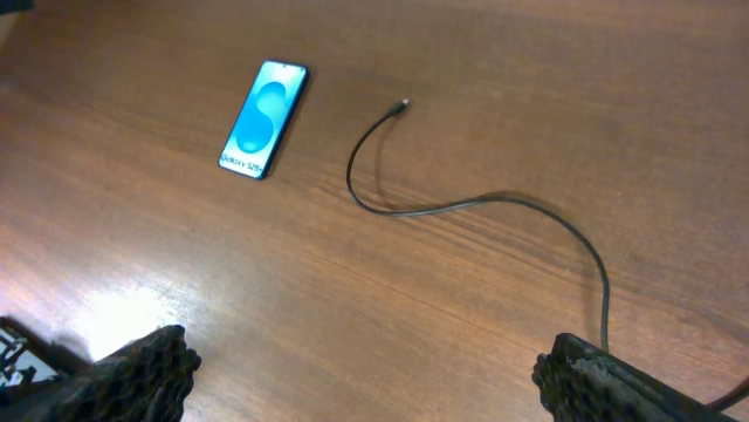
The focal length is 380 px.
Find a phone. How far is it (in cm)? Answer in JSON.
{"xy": [255, 135], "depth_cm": 48.9}
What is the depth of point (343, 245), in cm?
42.4
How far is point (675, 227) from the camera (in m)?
0.337
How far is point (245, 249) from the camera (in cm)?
46.0
